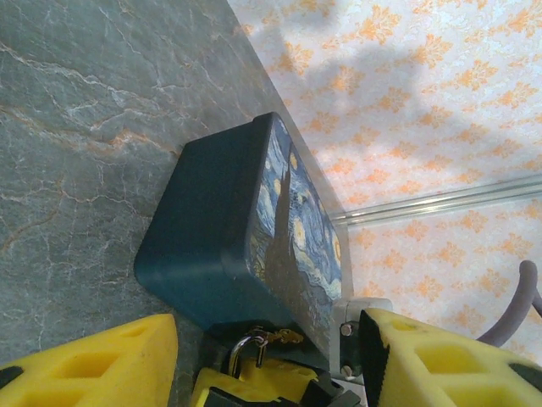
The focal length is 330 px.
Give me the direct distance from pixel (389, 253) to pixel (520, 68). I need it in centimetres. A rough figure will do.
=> 46 centimetres
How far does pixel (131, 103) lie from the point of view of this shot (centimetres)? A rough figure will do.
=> 21 centimetres
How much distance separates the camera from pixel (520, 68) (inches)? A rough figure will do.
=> 20 inches
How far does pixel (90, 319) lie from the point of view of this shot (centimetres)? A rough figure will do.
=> 16 centimetres
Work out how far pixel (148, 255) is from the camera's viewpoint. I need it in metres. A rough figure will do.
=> 0.18 metres
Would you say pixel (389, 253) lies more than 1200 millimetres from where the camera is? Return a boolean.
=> false
